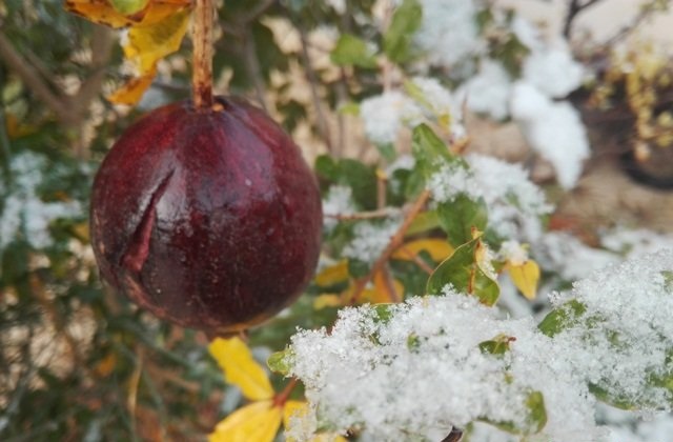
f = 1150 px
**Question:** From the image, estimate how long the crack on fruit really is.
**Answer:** roughly 0.033m

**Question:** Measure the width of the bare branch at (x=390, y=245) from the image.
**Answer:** roughly 0.003m

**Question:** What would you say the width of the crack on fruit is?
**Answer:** roughly 0.005m

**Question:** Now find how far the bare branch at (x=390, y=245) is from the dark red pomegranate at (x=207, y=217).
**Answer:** roughly 0.111m

